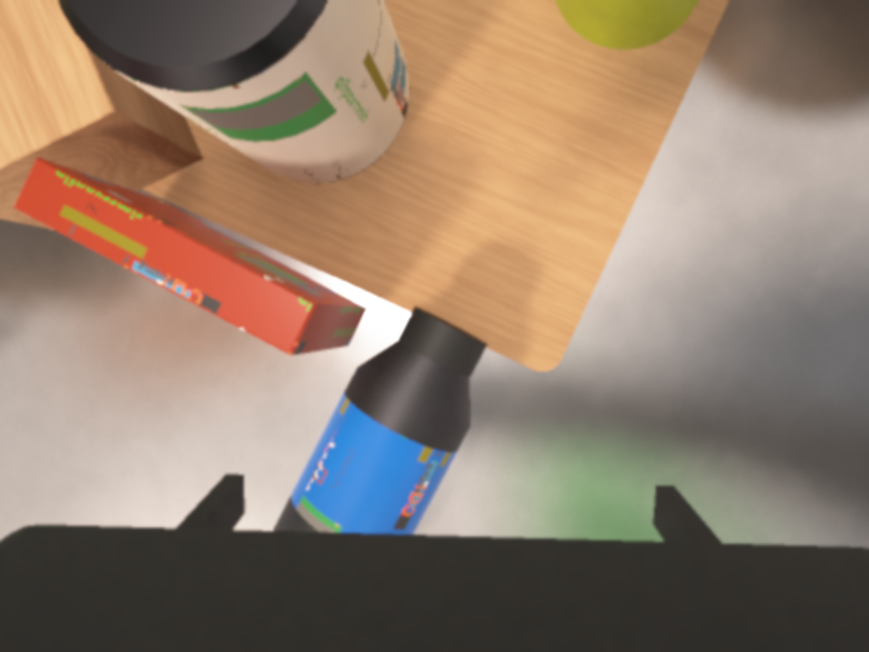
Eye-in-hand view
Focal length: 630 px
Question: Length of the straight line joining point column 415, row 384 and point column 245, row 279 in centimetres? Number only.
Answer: 6.4

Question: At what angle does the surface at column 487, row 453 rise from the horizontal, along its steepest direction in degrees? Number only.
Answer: 0

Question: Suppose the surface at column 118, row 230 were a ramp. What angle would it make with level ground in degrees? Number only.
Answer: 0

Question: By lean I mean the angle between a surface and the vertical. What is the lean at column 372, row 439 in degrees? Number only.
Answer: 80

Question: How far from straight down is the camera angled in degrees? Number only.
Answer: 6

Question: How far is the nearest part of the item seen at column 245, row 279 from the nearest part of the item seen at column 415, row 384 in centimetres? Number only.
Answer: 1.1

